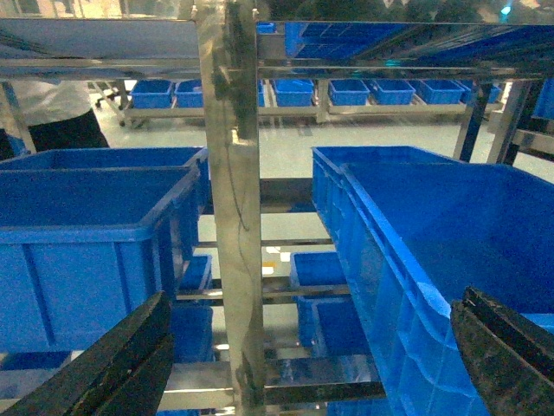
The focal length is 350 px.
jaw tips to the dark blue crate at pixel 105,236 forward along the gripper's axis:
24.4 centimetres
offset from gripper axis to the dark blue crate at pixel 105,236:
left 20.3 centimetres / down 14.4 centimetres
